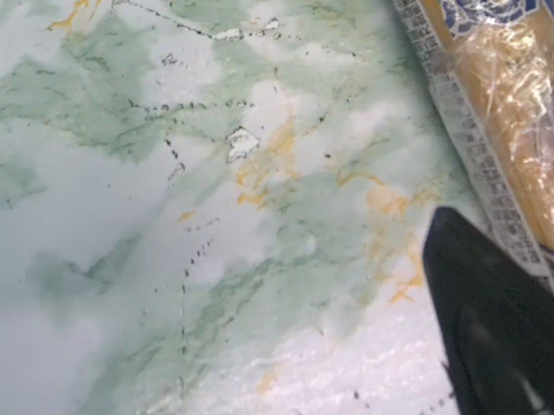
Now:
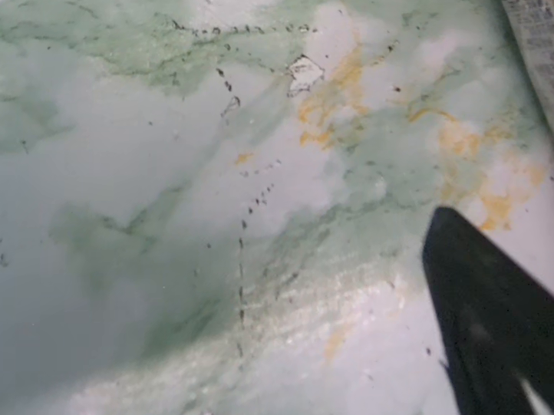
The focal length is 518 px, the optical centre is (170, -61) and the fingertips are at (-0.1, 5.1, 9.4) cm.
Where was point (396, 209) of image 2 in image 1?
[325, 264]
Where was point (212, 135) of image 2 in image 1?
[160, 195]
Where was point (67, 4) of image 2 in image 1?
[44, 88]
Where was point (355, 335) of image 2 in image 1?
[285, 374]
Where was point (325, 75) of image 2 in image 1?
[261, 144]
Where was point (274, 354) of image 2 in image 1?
[211, 385]
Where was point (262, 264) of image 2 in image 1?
[202, 307]
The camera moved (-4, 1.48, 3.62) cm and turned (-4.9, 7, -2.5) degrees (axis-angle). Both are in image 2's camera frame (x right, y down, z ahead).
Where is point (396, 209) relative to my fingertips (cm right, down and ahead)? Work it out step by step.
Same point in image 1: (325, 264)
Lens distortion: small
Without the rotation = (325, 264) rotated by (4.9, -7, 2.5) degrees = (240, 202)
Parallax in x = 240 - 396 = -156 px
Pixels from centre = 240 - 170 = 70 px
Depth = (focal length * move right - pixels from centre * move ahead) / parallax = (518 * (-4) - 70 * 3.62) / (-156) = (-2072 - 253.4) / (-156) = -2325.4 / (-156) = 14.9 cm
Right of the camera ≈ 6.5 cm
Down from the camera ≈ 7.3 cm
From the fingertips = (right, down, depth) - fingertips = (6.5, 7.3, 14.9) - (-0.1, 5.1, 9.4) = (6.6, 2.2, 5.5) cm
Between the fingers? no
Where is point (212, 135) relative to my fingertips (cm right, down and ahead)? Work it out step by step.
Same point in image 1: (160, 195)
Lens distortion: small
Without the rotation = (160, 195) rotated by (4.9, -7, 2.5) degrees = (88, 142)
Parallax in x = 88 - 212 = -124 px
Pixels from centre = 88 - 170 = -82 px
Depth = (focal length * move right - pixels from centre * move ahead) / parallax = (518 * (-4) - (-82) * 3.62) / (-124) = (-2072 - (-296.84)) / (-124) = -1775.16 / (-124) = 14.3 cm
Right of the camera ≈ 1.2 cm
Down from the camera ≈ 5.1 cm
From the fingertips = (right, down, depth) - fingertips = (1.2, 5.1, 14.3) - (-0.1, 5.1, 9.4) = (1.3, 0.0, 4.9) cm
Between the fingers? no
